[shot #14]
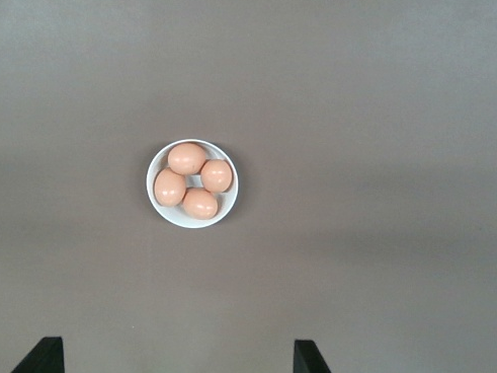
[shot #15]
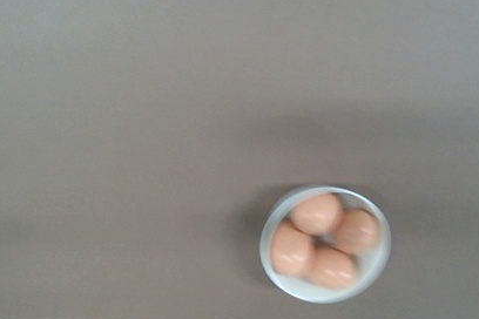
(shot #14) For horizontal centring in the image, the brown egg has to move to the right.
